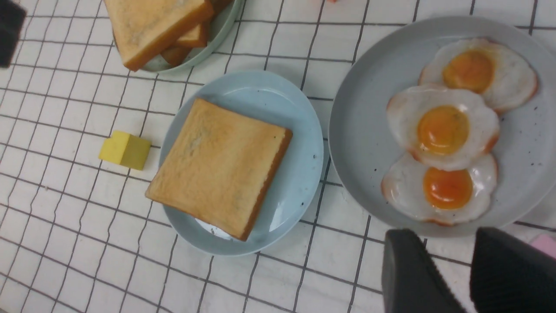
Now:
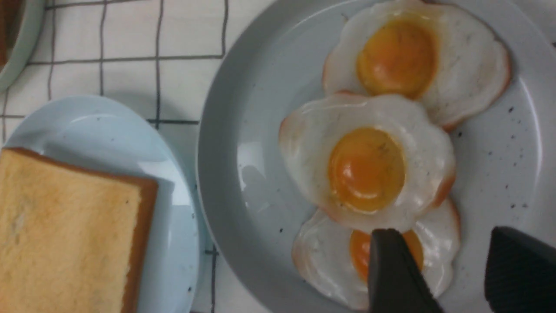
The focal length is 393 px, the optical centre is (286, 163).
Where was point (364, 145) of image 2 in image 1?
[443, 114]
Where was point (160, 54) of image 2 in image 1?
[310, 56]
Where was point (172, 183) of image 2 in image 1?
[302, 134]
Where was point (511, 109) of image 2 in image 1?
[535, 108]
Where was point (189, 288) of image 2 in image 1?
[302, 203]
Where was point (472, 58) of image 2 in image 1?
[515, 75]
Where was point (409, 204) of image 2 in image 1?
[468, 150]
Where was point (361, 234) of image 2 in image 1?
[434, 169]
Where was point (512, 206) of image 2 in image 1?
[532, 164]
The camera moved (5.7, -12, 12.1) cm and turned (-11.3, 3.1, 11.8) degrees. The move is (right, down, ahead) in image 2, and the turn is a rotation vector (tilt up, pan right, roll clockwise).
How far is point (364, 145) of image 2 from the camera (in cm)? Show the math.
In image 1: (443, 114)
Lens distortion: small
With the camera's turn undone = (443, 114) rotated by (11.3, -3.1, -11.8) degrees = (405, 4)
Parallax in y = 4 - 145 = -141 px
Pixels from centre = 4 - 163 = -159 px
Depth = (focal length * move down - pixels from centre * move ahead) / parallax = (393 * (-12) - (-159) * 12.1) / (-141) = (-4716 - (-1923.9)) / (-141) = -2792.1 / (-141) = 19.8 cm
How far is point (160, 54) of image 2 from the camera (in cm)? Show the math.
In image 1: (310, 56)
Lens distortion: small
With the camera's turn undone = (310, 56) rotated by (11.3, -3.1, -11.8) degrees = (257, -33)
Parallax in x = 257 - 160 = 97 px
Pixels from centre = 257 - 286 = -29 px
Depth = (focal length * move right - pixels from centre * move ahead) / parallax = (393 * 5.7 - (-29) * 12.1) / 97 = (2240.1 - (-350.9)) / 97 = 2591 / 97 = 26.7 cm
